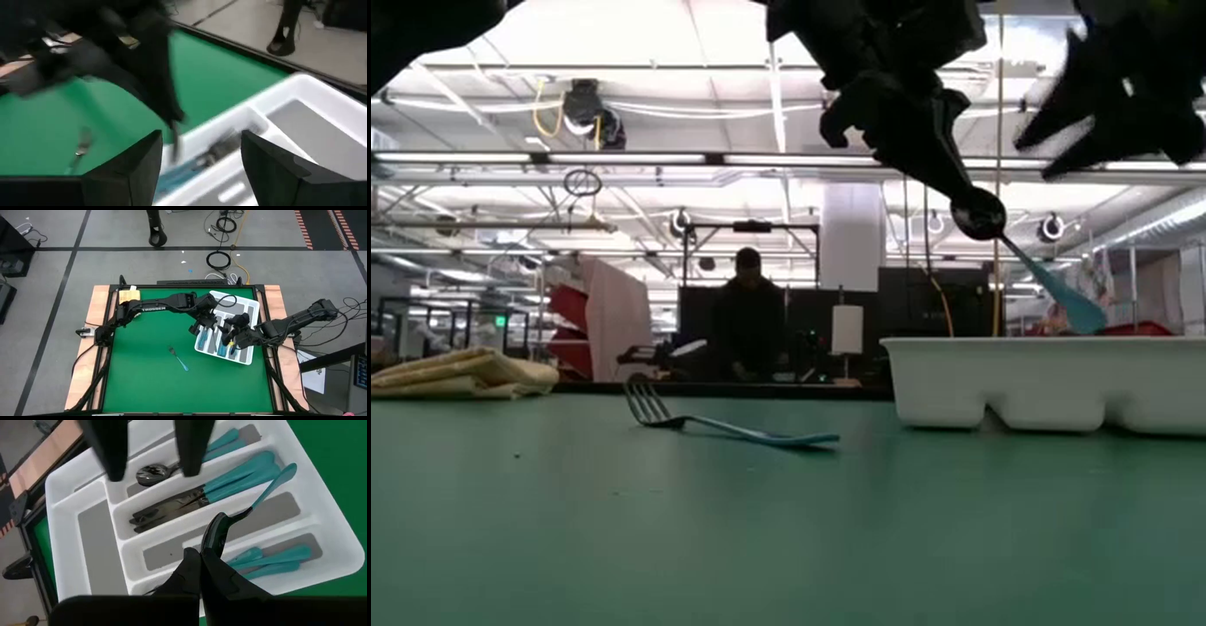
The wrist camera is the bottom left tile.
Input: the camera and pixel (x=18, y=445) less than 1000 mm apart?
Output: No.
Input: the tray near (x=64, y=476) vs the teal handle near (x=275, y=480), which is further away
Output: tray
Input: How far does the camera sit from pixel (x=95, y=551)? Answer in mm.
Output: 330
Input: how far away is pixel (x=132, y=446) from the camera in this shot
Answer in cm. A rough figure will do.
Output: 32
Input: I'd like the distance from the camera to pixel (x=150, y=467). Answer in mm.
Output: 297
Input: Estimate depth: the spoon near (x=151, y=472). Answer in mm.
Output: 293
